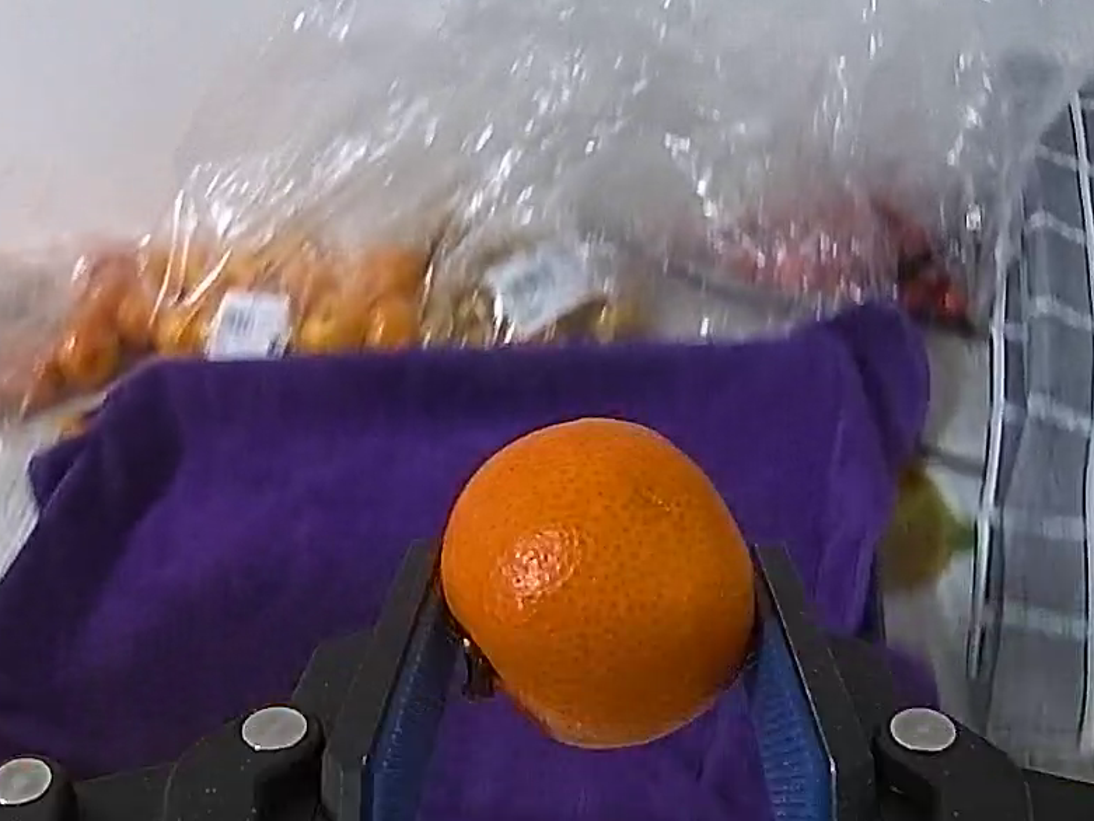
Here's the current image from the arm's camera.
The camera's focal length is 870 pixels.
Q1. If you pull the purple towel at 234,514 toward the centre of the photo, on which side of it are you, left or right?
(a) left
(b) right
A1. (b)

Q2. If someone accidentally deleted half the image and the part of the purple towel at 234,514 vanished, which half went, left or right?
(a) right
(b) left
A2. (b)

